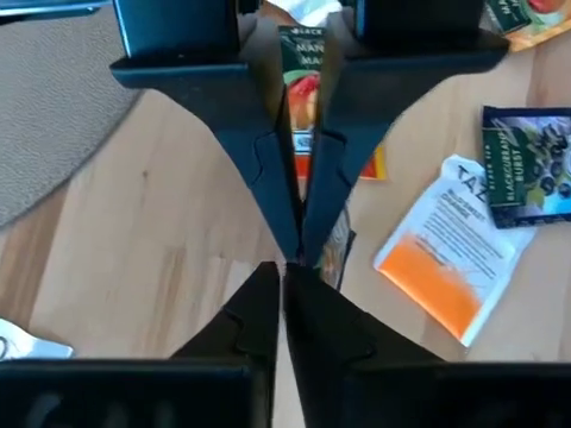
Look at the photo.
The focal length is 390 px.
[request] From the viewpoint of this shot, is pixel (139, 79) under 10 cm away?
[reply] yes
